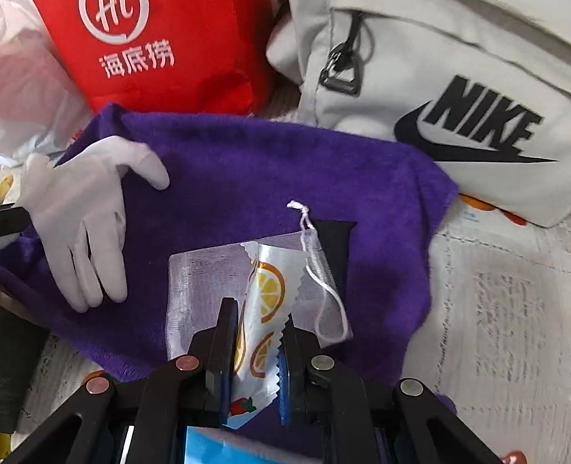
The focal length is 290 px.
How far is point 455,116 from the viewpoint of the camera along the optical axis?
16.5 cm

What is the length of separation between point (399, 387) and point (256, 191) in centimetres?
18.4

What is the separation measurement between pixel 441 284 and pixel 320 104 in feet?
0.526

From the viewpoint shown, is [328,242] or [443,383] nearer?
[443,383]

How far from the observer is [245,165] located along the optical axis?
0.788 ft

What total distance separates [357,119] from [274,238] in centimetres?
11.1

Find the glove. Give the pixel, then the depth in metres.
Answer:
(83, 213), 0.178 metres

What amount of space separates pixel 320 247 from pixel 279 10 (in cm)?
23.2

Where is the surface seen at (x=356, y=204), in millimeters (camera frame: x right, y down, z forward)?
(52, -20, 210)

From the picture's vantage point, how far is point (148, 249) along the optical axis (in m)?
0.203

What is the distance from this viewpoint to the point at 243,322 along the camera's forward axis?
3.67 inches

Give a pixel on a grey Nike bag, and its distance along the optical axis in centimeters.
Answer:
[438, 68], 15.1 centimeters

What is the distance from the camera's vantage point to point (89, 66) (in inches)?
8.99

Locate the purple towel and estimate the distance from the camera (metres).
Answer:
(272, 166), 0.236 metres

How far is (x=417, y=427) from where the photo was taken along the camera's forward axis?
0.052 m

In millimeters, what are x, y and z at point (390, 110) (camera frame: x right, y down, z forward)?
(77, -86, 185)

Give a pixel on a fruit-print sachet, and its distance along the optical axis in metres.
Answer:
(265, 289), 0.095 metres

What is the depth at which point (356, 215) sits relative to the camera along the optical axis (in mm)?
206

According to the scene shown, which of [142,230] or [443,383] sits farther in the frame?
[142,230]

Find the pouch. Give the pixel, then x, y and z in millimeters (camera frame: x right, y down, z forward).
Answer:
(201, 284), at (-54, 34, 179)

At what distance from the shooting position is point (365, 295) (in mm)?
164
